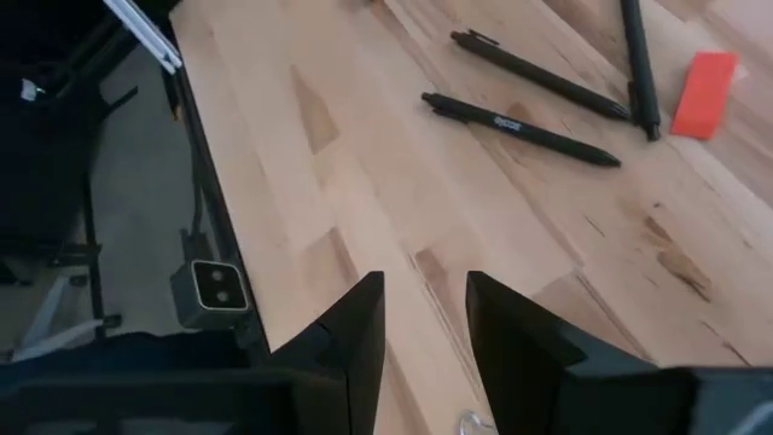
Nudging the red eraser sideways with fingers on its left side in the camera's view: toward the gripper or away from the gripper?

away from the gripper

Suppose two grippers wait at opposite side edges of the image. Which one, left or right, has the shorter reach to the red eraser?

right

